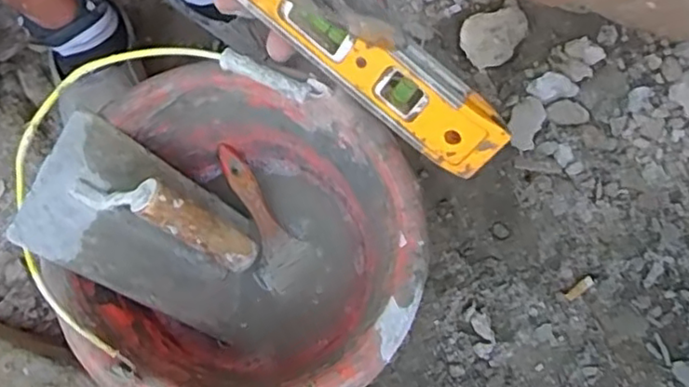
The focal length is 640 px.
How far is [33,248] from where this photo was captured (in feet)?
1.544

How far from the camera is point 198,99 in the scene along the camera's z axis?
557 millimetres

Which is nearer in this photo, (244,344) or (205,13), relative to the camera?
(244,344)

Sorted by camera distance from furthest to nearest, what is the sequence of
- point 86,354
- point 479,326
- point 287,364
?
point 479,326 > point 287,364 > point 86,354

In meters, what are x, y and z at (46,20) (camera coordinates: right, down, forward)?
(-0.285, -0.166, 0.614)

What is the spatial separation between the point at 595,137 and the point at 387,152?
1.017ft

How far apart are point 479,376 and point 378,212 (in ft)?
0.761

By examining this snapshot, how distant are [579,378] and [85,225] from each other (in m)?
0.499

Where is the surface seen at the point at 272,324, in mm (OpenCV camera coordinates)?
(-69, 124, 611)

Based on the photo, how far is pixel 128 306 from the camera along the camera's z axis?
55.0 centimetres

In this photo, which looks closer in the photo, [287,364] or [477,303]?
[287,364]

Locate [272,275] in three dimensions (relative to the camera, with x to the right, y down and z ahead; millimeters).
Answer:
(-69, 79, 616)

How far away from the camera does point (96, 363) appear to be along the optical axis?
46.3 centimetres

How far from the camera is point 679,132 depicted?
2.335ft

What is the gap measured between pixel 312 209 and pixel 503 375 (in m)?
0.261

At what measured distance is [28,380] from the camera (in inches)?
21.62

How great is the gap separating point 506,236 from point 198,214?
13.53 inches

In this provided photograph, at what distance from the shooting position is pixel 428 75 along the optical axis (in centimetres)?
32.0

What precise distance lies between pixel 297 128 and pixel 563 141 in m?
0.312

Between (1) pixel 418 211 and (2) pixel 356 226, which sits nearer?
(1) pixel 418 211

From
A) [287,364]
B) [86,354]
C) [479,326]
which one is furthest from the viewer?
[479,326]

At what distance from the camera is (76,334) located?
1.545 feet

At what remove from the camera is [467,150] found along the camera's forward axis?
13.15 inches
